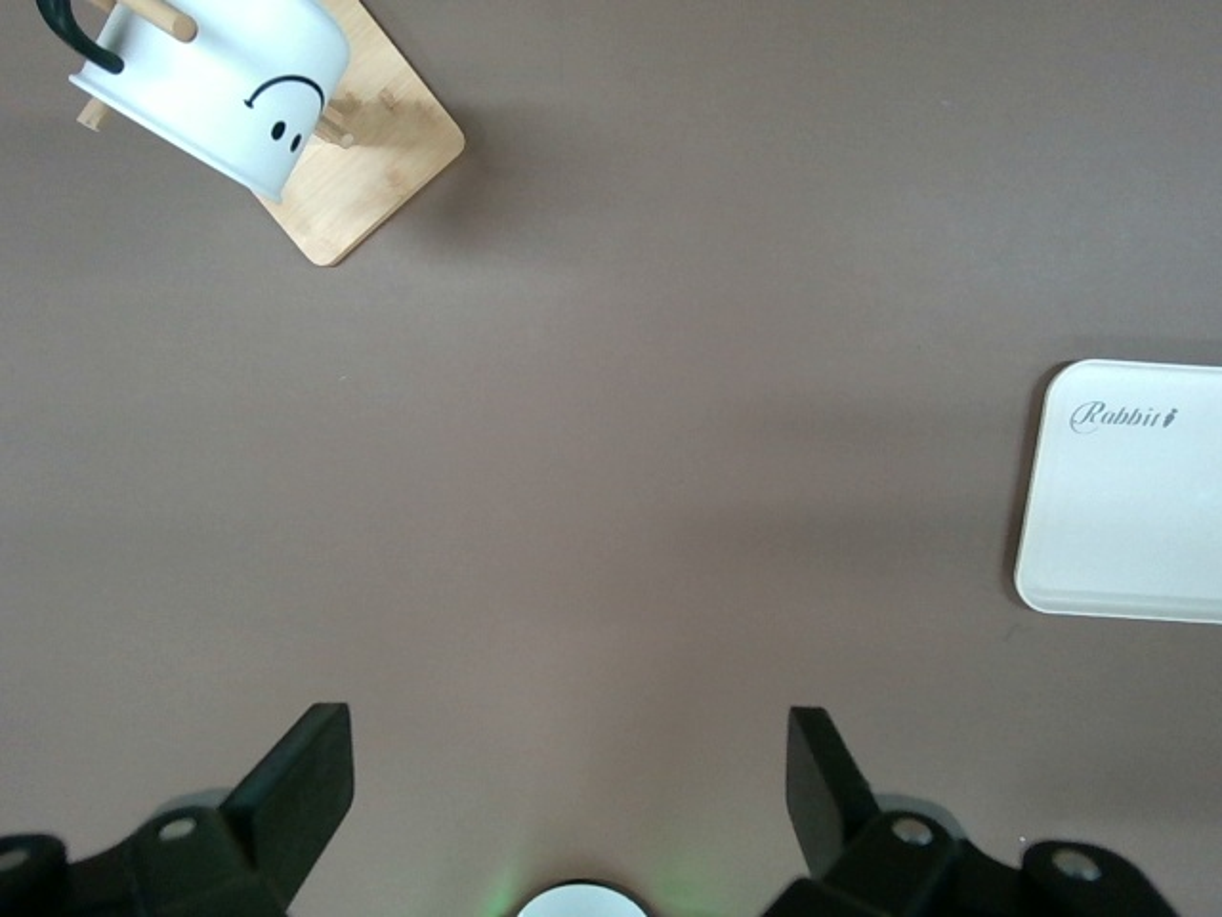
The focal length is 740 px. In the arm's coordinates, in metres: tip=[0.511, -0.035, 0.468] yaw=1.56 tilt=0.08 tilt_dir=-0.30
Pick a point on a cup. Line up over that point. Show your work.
Cup: pixel (239, 94)
Going straight down, the gripper lands at: (617, 450)
Error right in the image ≈ -0.156 m
Error up in the image ≈ 0.201 m
Image right, in the arm's axes = (cos(yaw), sin(yaw)) = (cos(1.56), sin(1.56)) = (0.011, 1.000)
Image up, in the arm's axes = (-sin(yaw), cos(yaw)) = (-1.000, 0.011)
Move = error right * image right + error up * image up = -0.156 * (0.011, 1.000) + 0.201 * (-1.000, 0.011) = (-0.203, -0.154) m
New position = tip + move = (0.511, -0.035) + (-0.203, -0.154) = (0.308, -0.189) m
Distance to move = sqrt((-0.203)^2 + (-0.154)^2) = 0.255 m
Already lined up (within 0.02 m)? 0.255 >= 0.02, so no
